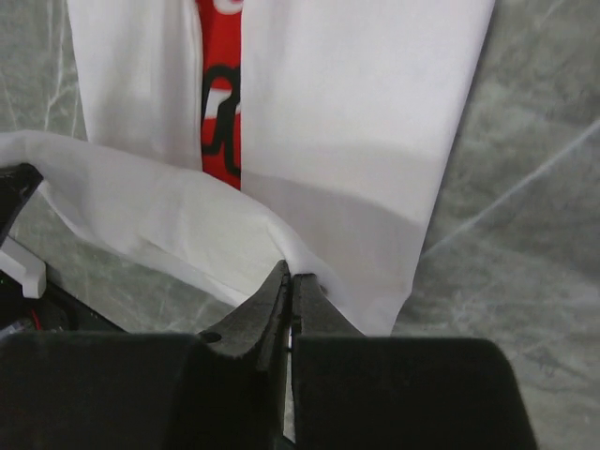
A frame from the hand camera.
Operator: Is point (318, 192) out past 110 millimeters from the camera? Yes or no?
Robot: yes
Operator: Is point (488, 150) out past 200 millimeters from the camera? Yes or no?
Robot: no
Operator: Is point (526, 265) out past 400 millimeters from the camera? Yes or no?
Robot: no
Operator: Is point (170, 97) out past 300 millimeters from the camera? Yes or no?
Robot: no
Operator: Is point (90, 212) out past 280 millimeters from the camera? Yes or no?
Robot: no
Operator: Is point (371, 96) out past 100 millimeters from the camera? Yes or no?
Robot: yes
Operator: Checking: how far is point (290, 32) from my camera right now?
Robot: 187 millimeters
